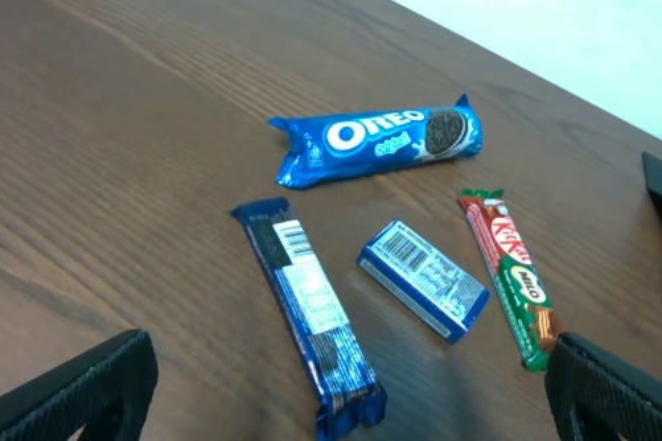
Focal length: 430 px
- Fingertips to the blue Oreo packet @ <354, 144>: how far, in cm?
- Something like 21.7 cm.
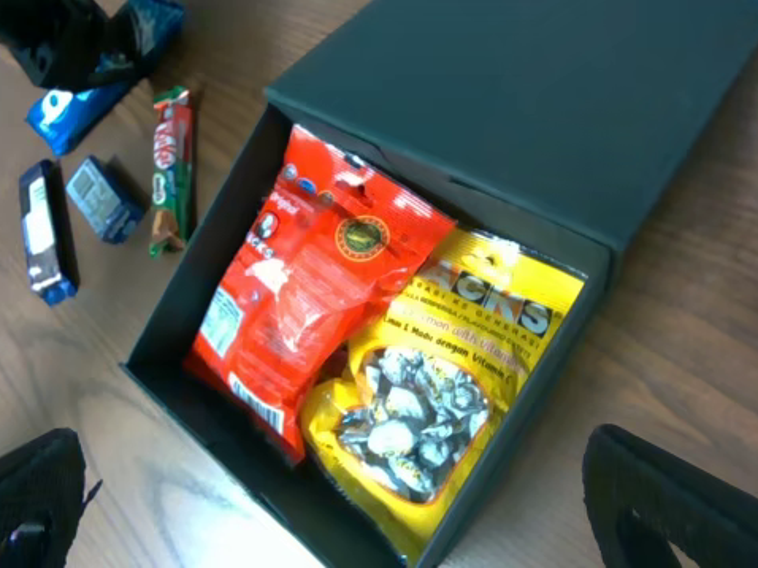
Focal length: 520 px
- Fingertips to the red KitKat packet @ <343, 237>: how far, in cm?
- Something like 19.2 cm.
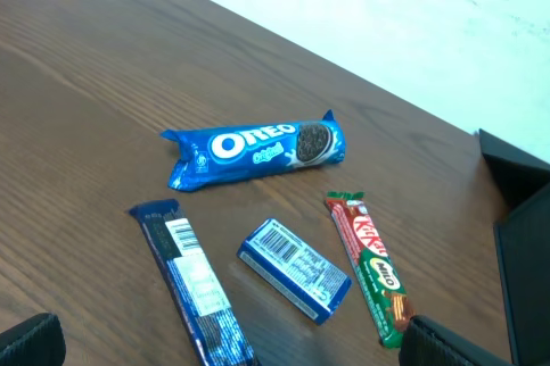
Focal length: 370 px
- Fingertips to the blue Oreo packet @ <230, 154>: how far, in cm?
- Something like 21.5 cm.
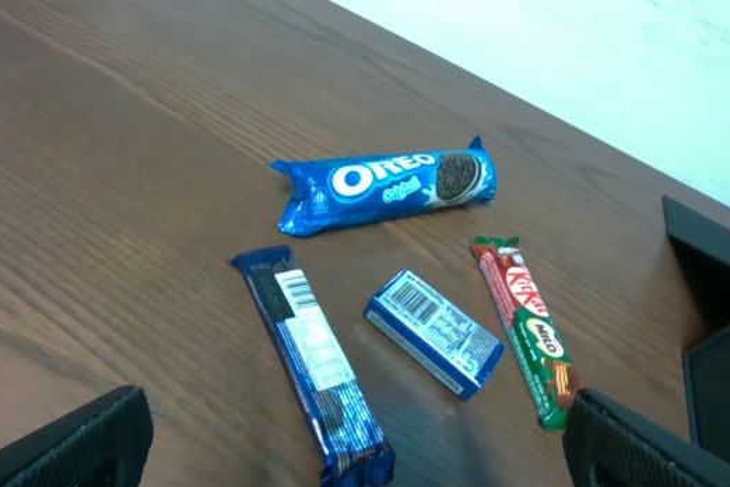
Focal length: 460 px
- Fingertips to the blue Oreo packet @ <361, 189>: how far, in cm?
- Something like 21.7 cm.
